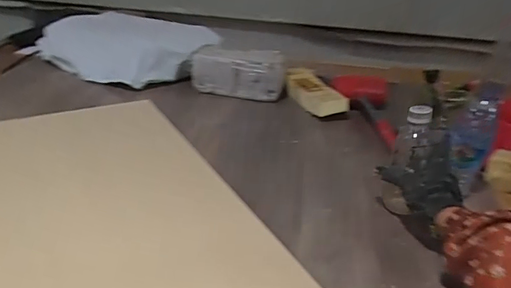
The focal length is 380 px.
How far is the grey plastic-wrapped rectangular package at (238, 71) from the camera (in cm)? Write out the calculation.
Endpoints: (190, 70), (285, 77)
Real size: about 24.8 cm
Size in pixels = sqrt((285 - 190)^2 + (77 - 70)^2) = 95 px
Distance from the camera = focal length * real size / size in pixels = 380 * 24.8 / 95 = 99.2 cm
